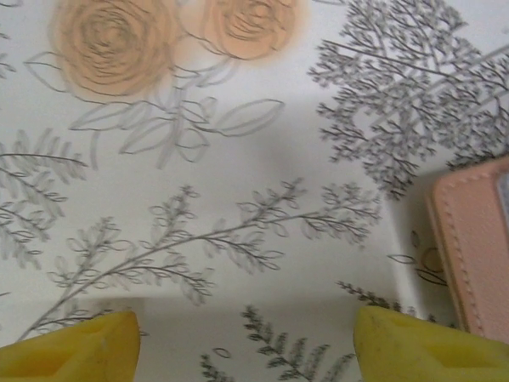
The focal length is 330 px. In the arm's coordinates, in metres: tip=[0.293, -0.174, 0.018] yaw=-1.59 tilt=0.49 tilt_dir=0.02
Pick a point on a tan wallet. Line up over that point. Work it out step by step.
Tan wallet: pixel (468, 202)
Where the gripper would land: (246, 320)
Gap right in the image ~ 0.061 m
Gap up in the image ~ 0.034 m
Image right, in the arm's axes = (cos(yaw), sin(yaw)) = (cos(-1.59), sin(-1.59)) = (-0.019, -1.000)
Image up, in the arm's axes = (-sin(yaw), cos(yaw)) = (1.000, -0.019)
Move = gap right * image right + gap up * image up = 0.061 * (-0.019, -1.000) + 0.034 * (1.000, -0.019) = (0.033, -0.062) m
New position = tip + move = (0.293, -0.174) + (0.033, -0.062) = (0.326, -0.236) m
Distance to move = sqrt(0.033**2 + (-0.062)**2) = 0.070 m
Lined up already (within 0.02 m)? 0.070 >= 0.02, so no
